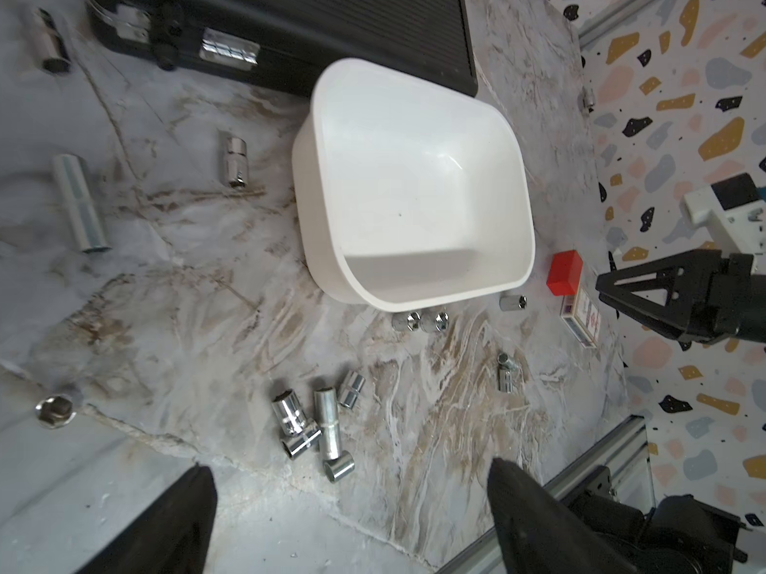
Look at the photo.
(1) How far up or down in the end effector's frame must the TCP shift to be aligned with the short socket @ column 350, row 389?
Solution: 9 cm down.
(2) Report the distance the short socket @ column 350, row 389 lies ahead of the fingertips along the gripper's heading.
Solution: Approx. 13 cm.
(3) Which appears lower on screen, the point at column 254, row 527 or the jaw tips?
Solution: The point at column 254, row 527.
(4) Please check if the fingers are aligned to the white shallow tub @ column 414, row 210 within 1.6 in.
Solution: No.
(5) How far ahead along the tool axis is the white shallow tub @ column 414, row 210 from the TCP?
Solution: Approx. 27 cm.
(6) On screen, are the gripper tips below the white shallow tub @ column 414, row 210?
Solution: Yes.
